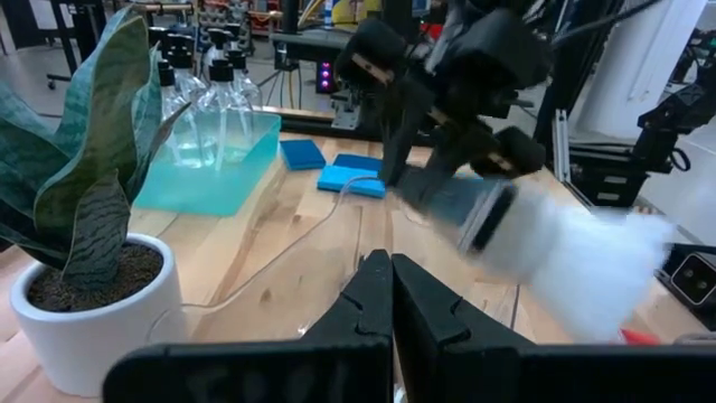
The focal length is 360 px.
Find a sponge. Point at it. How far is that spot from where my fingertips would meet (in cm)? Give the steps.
Where the fingertips would meet: pixel (394, 268), depth ≈ 11.0 cm
Sponge: pixel (302, 155), depth ≈ 64.3 cm
Ahead = object depth - fingertip depth = 64.3 - 11.0 = 53.3 cm
Right of the fingertips ≈ -11.4 cm
Down from the fingertips ≈ -10.7 cm
Total distance = √(ahead² + right² + down²) = √(53.3² + (-11.4)² + (-10.7)²) = 55.5 cm
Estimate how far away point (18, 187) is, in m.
0.205
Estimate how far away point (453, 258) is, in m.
0.444
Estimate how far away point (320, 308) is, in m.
0.365
